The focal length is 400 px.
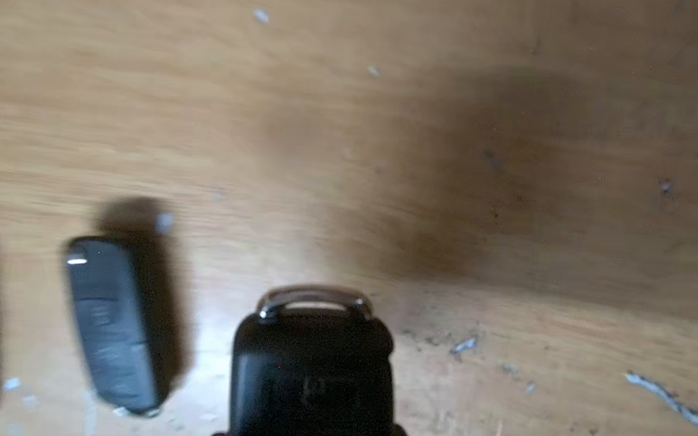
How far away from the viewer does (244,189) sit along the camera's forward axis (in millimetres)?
130

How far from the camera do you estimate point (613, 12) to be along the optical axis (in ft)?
0.369

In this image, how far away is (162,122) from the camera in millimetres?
128

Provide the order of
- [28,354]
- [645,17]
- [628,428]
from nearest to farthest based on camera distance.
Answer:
[645,17]
[628,428]
[28,354]

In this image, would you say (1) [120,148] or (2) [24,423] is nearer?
(1) [120,148]

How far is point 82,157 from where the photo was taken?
5.26 inches

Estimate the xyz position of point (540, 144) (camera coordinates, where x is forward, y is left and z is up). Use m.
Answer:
(0.120, -0.052, 0.019)

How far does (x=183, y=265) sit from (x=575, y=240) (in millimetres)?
126

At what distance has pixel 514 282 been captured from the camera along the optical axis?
12.8 centimetres

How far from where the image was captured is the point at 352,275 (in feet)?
0.433

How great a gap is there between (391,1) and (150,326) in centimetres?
12.4

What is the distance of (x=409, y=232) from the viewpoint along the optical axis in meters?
0.128

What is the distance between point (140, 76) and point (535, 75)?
0.121m

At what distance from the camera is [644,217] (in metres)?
0.121

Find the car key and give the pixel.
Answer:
[311,365]

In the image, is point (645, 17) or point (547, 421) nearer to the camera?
point (645, 17)

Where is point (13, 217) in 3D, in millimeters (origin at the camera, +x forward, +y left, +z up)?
(141, 136, 0)
